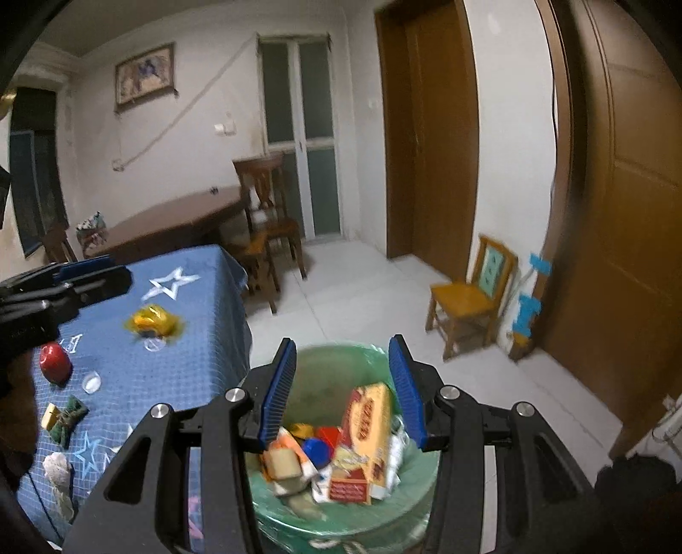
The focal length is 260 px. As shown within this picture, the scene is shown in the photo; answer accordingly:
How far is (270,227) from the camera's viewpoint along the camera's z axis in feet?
6.290

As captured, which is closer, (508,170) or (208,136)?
(508,170)

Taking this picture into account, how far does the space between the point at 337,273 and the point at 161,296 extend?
5.206ft

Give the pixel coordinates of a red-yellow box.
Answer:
(366,439)

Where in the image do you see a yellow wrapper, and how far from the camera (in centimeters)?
(151,321), 34.8 centimeters

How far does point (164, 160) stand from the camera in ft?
5.491

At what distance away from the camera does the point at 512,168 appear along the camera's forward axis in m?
0.873

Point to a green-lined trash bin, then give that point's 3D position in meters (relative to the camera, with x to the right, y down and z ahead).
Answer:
[336,358], at (-0.010, 0.103, 0.350)

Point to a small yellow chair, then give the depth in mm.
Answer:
[466,298], 1142 mm

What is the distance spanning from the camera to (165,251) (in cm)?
97.4

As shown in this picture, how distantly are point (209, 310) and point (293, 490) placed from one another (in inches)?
12.85

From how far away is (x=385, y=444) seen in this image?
27.0 centimetres

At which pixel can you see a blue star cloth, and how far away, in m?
(187, 349), 0.334 m

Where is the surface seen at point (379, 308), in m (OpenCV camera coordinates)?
(0.218, 0.158, 1.588)

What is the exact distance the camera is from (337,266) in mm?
2129

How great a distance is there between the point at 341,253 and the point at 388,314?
3.208ft

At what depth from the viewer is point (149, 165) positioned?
1637 millimetres

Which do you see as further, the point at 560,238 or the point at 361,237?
the point at 361,237

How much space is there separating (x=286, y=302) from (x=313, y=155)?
55.15 inches

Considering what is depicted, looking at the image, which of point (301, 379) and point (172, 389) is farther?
point (301, 379)

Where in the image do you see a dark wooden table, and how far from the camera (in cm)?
(170, 225), 98.5 cm

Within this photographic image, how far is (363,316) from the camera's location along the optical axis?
1.534m

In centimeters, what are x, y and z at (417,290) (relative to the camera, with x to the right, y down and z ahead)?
(49.9, 5.5, 172.4)
